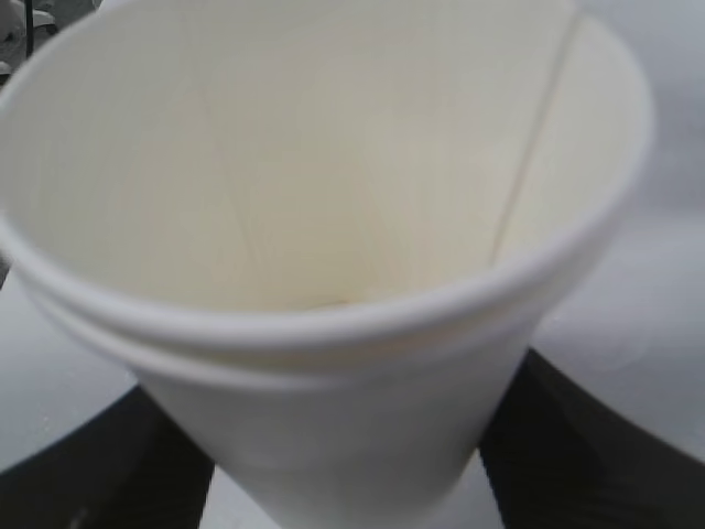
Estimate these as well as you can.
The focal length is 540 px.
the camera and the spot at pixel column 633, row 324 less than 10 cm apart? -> no
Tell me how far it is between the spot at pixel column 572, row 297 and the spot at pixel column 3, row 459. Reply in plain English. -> Measured point to point, the spot at pixel column 572, row 297 and the spot at pixel column 3, row 459 are 20.9 cm apart.
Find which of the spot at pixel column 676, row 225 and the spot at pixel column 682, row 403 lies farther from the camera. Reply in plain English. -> Of the spot at pixel column 676, row 225 and the spot at pixel column 682, row 403, the camera is farther from the spot at pixel column 676, row 225.
